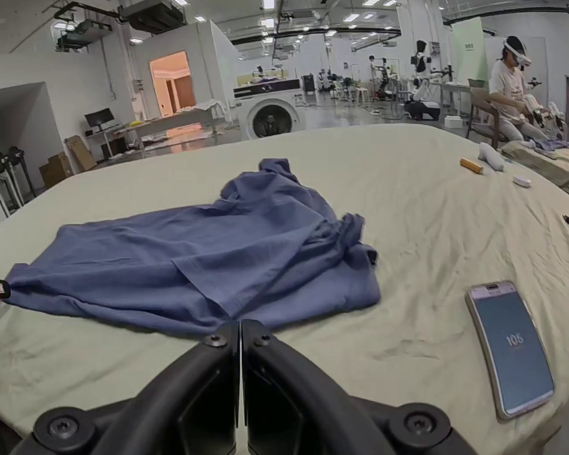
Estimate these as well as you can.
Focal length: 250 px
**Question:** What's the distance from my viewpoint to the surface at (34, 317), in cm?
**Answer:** 24

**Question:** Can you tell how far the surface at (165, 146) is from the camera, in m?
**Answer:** 5.31

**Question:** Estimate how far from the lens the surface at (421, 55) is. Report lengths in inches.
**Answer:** 140

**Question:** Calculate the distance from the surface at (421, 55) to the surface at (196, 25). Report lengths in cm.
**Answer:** 564

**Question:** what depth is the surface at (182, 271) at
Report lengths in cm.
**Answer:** 28

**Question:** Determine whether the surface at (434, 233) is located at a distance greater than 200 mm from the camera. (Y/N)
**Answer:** Y.

